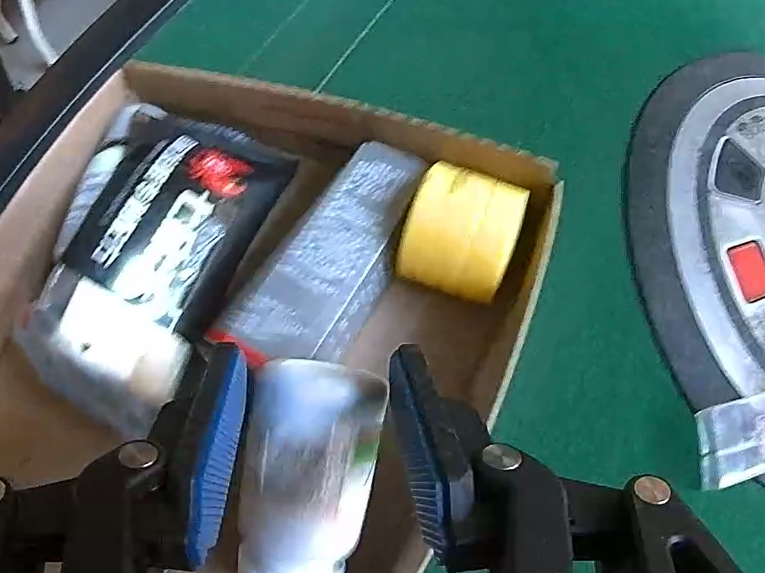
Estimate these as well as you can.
Query: If the robot picked up the blurred white tube at (304, 492), would it need to carry it left or right to reach the round silver panel at (741, 250)?
A. left B. right
Result: B
Query: Is the blurred white tube at (304, 492) down or up from the round silver panel at (741, 250), going by the image?
A. up B. down
Result: B
Query: Is the yellow tape roll at (461, 229) narrow enough to fit in the gripper, which opens to 5 cm?
A. Yes B. No
Result: A
Query: The spot occupied by the yellow tape roll at (461, 229) is where the blurred white tube at (304, 492) needs to end up; what move in the camera's left/right, up/down and forward/back directions gets it there?
A. right 5 cm / down 7 cm / forward 3 cm B. right 5 cm / up 7 cm / forward 3 cm C. left 5 cm / down 7 cm / forward 3 cm D. left 5 cm / up 7 cm / forward 3 cm
Result: B
